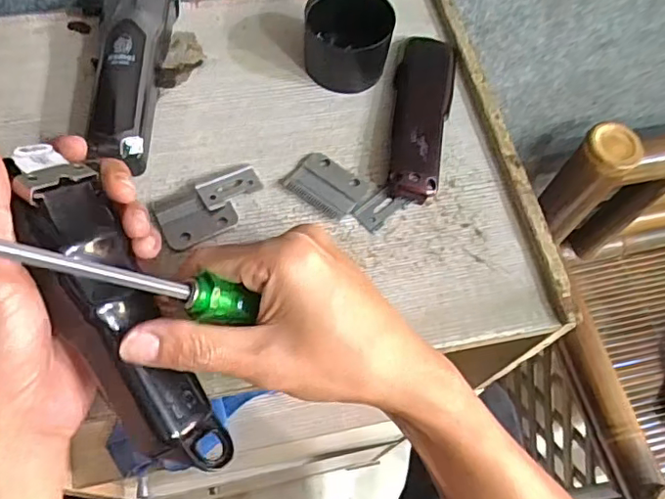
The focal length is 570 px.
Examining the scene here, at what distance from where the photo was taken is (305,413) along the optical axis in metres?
0.58

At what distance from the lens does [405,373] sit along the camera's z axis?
0.910 ft

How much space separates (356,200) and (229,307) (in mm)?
133

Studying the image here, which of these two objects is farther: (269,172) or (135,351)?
(269,172)

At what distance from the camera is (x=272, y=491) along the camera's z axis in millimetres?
1102

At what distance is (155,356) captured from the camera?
0.840 ft

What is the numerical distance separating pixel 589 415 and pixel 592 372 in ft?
0.24

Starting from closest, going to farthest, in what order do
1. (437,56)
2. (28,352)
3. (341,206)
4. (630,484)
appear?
(28,352) → (341,206) → (437,56) → (630,484)

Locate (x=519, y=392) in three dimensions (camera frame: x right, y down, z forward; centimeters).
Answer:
(33.9, 25.9, 102.5)

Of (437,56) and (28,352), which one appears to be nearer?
(28,352)

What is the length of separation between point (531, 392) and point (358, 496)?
15.73 inches

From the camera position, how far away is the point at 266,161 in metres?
0.38

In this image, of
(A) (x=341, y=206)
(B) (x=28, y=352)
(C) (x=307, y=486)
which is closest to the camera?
(B) (x=28, y=352)

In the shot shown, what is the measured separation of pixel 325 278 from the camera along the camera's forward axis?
0.26 m

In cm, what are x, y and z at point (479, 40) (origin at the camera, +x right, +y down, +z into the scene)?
(15.1, -21.4, 58.1)

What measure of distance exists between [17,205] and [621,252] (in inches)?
39.16

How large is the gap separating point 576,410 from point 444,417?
68.6 centimetres

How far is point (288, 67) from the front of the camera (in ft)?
1.36

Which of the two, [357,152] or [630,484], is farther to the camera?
[630,484]

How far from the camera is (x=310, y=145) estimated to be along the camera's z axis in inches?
15.31

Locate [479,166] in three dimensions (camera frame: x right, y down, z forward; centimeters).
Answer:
(10.1, -5.7, 38.8)

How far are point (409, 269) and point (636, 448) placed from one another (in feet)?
1.96

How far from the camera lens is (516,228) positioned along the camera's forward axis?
369mm
